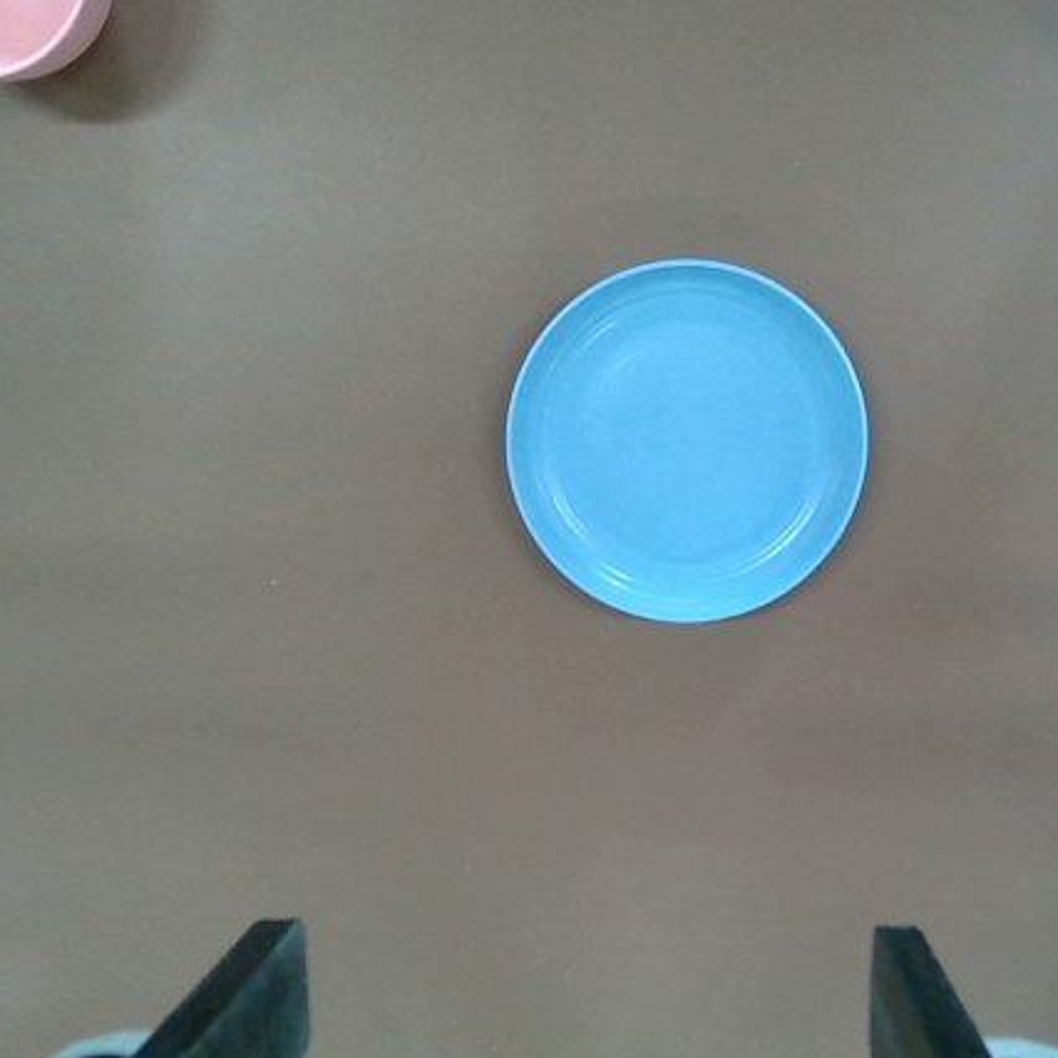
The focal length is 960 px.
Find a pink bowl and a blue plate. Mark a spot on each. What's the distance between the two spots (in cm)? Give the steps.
Pink bowl: pixel (28, 43), depth ≈ 49.9 cm
Blue plate: pixel (686, 423), depth ≈ 54.6 cm
Difference across the image ≈ 39.5 cm
Depth difference = 54.6 − 49.9 = 4.7 cm
Distance = √(difference across the image² + depth difference²) = √(39.5² + 4.7²) = 39.8 cm
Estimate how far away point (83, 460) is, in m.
0.566
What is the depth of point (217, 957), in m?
0.646
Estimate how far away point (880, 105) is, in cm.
50.5
